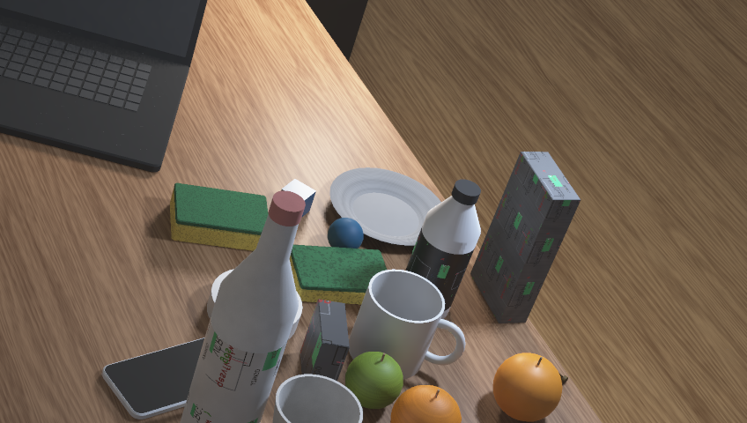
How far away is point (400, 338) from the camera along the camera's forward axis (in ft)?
5.466

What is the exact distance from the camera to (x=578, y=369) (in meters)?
2.986

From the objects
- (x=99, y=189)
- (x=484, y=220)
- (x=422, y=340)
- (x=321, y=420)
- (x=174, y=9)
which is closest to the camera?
(x=321, y=420)

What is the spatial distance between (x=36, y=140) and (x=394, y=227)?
44.2cm

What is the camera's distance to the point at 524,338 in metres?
1.824

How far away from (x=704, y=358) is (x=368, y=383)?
165.2 centimetres

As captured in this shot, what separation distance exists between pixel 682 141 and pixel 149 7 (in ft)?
6.685

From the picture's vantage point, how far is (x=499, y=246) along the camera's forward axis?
5.999 feet

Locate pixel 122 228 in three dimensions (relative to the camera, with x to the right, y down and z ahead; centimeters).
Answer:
(-28.6, 2.0, 177.7)

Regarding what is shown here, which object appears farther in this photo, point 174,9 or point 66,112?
point 174,9

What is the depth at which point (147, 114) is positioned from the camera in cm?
194.8

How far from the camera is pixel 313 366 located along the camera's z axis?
5.312 feet

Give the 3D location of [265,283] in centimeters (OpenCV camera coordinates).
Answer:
(-9.8, 6.5, 141.8)

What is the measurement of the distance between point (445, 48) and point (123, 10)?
6.095ft

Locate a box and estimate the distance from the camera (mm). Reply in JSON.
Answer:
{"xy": [524, 236], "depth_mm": 1779}

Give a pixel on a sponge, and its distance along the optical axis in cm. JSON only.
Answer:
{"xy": [334, 272], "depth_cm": 178.1}

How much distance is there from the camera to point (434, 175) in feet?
11.068

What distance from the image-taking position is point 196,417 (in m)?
1.511

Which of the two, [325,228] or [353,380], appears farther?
[325,228]
